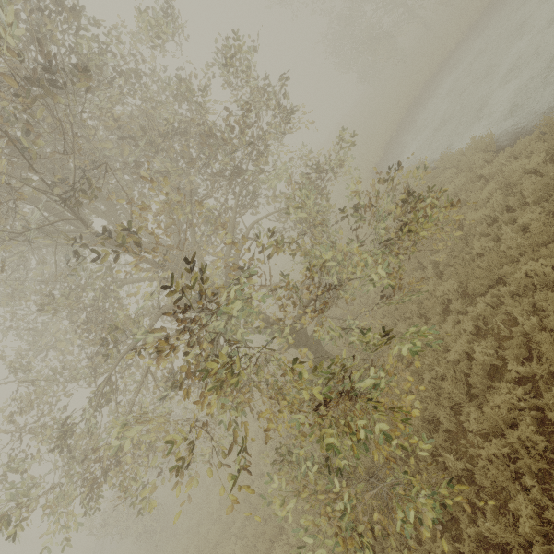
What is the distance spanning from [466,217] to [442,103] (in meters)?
11.2

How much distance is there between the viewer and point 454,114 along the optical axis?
1510 cm

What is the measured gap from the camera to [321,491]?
17.7ft

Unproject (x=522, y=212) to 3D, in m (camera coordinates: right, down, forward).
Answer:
(6.41, -1.69, 7.79)

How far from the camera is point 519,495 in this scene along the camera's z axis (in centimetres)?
487

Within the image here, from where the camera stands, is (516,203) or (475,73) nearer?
(516,203)

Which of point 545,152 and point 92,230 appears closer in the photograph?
point 92,230

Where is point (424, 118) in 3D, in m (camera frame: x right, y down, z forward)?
(8.89, -9.58, 17.90)

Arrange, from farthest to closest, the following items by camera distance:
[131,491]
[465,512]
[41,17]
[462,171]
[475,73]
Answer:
[475,73], [462,171], [131,491], [465,512], [41,17]

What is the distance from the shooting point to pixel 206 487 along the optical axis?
14817mm

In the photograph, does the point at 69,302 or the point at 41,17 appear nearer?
the point at 41,17

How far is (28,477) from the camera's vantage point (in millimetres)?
5760

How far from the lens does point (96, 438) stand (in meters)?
6.82

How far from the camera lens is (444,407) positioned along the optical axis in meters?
6.87

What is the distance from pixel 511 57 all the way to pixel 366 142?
35.6 feet

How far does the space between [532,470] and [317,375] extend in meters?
4.96

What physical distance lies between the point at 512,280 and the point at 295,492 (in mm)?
6851

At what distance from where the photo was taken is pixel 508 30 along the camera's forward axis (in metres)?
15.2

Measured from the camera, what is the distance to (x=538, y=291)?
21.8ft

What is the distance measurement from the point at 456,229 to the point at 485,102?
776 cm

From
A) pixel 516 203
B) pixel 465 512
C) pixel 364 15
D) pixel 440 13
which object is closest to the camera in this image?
pixel 465 512

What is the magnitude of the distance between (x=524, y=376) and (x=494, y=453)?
1675 millimetres
